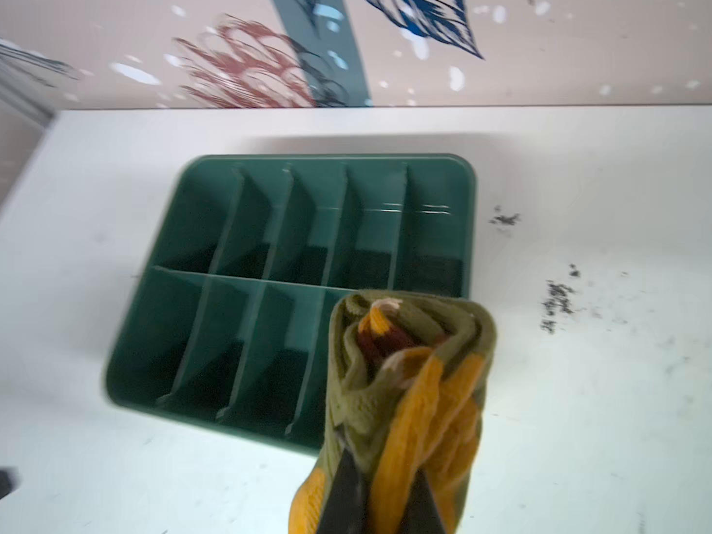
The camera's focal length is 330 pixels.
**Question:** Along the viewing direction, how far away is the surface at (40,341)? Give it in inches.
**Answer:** 18.1in

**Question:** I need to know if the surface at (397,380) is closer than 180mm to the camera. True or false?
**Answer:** True

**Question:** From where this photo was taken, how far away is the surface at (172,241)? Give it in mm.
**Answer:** 358mm

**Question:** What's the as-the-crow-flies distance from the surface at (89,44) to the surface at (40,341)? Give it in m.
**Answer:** 0.390m

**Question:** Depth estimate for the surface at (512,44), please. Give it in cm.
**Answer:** 33.2cm

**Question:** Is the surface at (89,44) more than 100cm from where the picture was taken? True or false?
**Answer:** False

